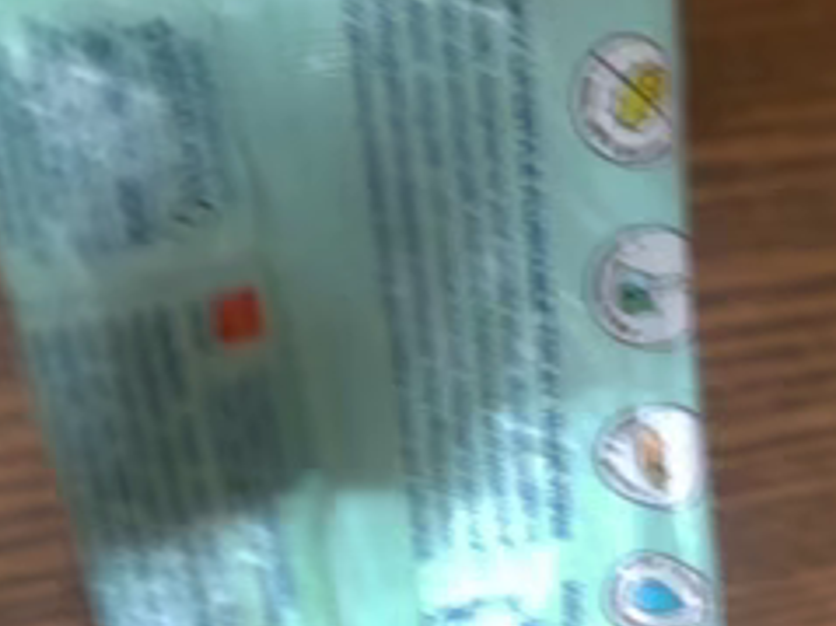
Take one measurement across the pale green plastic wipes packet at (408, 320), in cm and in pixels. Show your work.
True span ≈ 6.8 cm
Endpoints: (37, 405), (689, 256)
Apparent span = √((689 - 37)² + (405 - 256)²) = 669 px
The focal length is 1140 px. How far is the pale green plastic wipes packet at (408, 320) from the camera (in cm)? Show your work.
Distance = focal length · true span / apparent span = 1140 · 6.8 / 669 = 11.6 cm
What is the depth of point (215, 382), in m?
0.115
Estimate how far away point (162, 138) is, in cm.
10.8
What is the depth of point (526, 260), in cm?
11.4
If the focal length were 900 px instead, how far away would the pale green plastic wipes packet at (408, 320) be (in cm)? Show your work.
Distance = focal length · true span / apparent span = 900 · 6.8 / 669 = 9.1 cm
